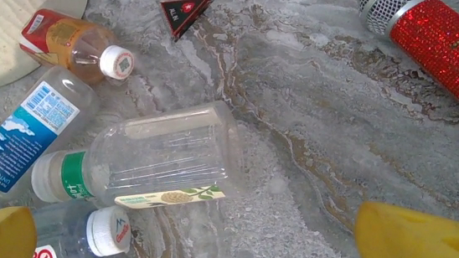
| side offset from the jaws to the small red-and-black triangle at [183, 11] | 0.010 metres left |
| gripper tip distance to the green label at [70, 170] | 0.176 metres |
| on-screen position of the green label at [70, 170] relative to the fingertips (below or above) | above |
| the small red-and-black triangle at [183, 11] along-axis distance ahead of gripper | 0.291 metres |
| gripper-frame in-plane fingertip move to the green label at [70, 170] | 0.091 metres left; 0.081 metres down |
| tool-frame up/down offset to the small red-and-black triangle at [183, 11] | 0.005 metres up |
